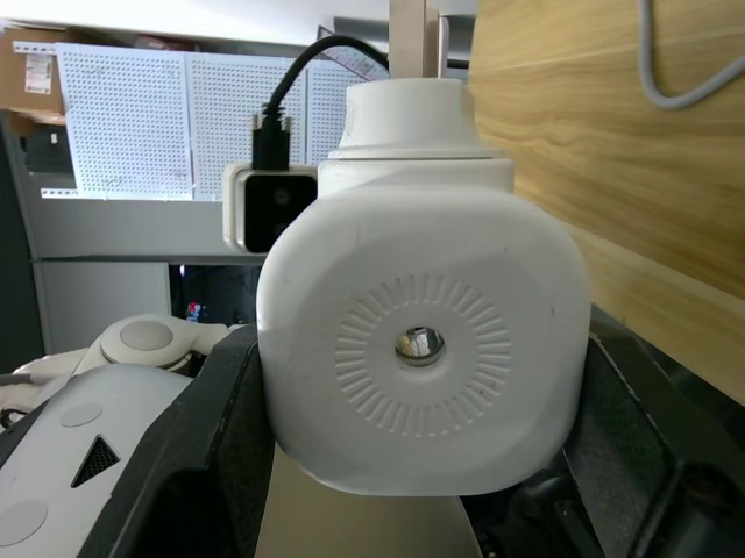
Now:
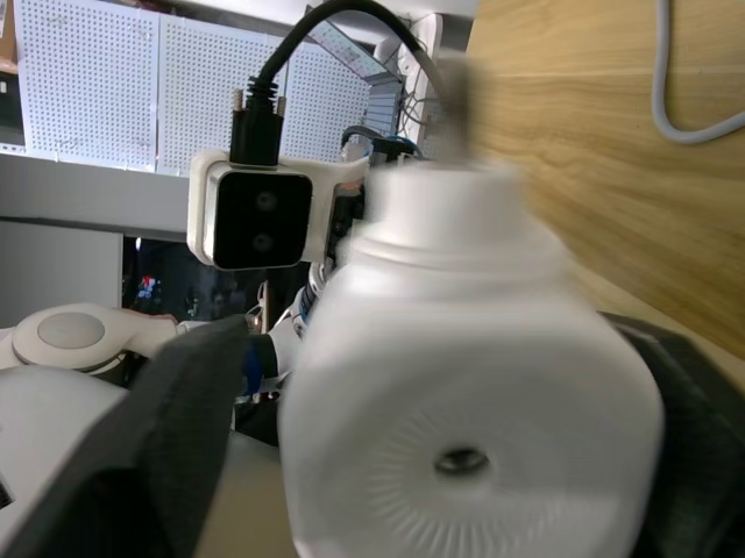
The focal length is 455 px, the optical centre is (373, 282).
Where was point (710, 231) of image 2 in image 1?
[704, 186]
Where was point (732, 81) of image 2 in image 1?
[710, 45]
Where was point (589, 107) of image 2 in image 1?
[587, 87]
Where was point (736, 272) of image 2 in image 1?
[730, 220]
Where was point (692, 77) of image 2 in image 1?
[674, 46]
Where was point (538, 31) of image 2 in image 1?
[534, 22]
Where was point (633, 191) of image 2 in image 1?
[633, 159]
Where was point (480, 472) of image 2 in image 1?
moved
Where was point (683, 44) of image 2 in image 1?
[664, 17]
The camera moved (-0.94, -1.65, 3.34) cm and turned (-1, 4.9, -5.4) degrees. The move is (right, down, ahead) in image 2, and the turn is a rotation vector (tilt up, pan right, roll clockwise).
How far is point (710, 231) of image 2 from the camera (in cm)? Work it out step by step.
Same point in image 1: (704, 186)
Lens distortion: too large to triangulate
Depth by eye ≈ 25.9 cm
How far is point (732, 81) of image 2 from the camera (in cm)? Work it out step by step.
Same point in image 1: (710, 45)
Lens distortion: too large to triangulate
Depth by eye ≈ 25.5 cm
